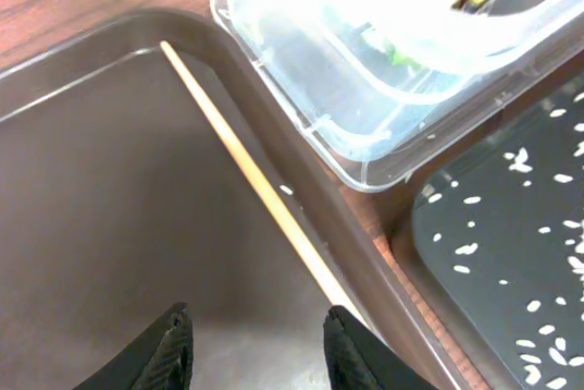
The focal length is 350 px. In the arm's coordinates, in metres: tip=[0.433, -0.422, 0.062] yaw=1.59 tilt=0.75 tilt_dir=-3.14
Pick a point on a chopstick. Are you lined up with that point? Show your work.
Chopstick: pixel (256, 182)
Where the gripper would land, going straight down: (254, 314)
Gap right in the picture ≈ 0.000 m
Gap up in the picture ≈ 0.059 m
Picture right, in the arm's axes = (cos(yaw), sin(yaw)) = (cos(1.59), sin(1.59)) = (-0.019, 1.000)
Picture up, in the arm's axes = (-sin(yaw), cos(yaw)) = (-1.000, -0.019)
Move = gap right · picture right + gap up · picture up = 0.000 · (-0.019, 1.000) + 0.059 · (-1.000, -0.019) = (-0.059, -0.001) m
Goal = tip + move = (0.433, -0.422) + (-0.059, -0.001) = (0.374, -0.423) m
Length of the move = √((-0.059)² + (-0.001)²) = 0.059 m
Lined up (within 0.02 m)? 0.059 ≥ 0.02, so no
